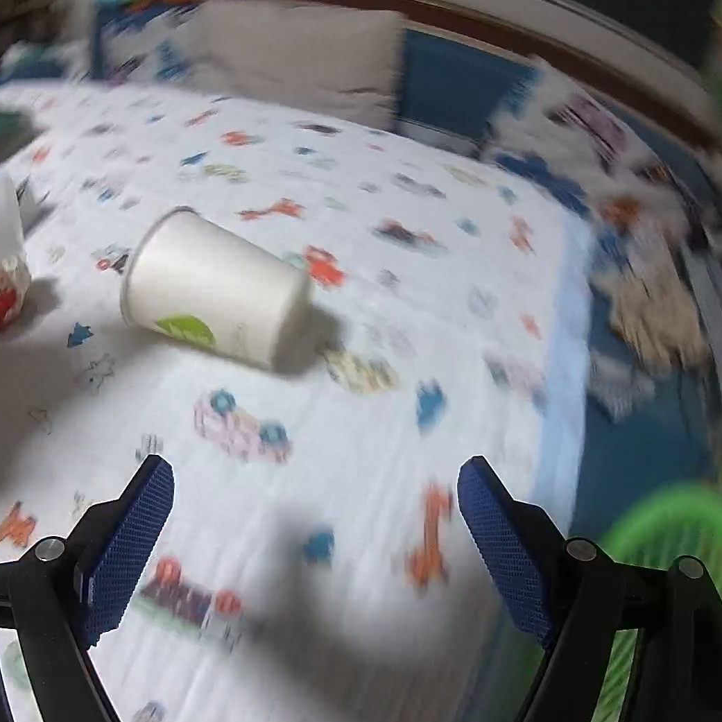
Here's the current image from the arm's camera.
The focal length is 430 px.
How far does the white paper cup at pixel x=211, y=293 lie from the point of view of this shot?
19.6 cm, roughly.
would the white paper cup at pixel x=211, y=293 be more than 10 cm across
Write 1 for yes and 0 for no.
0
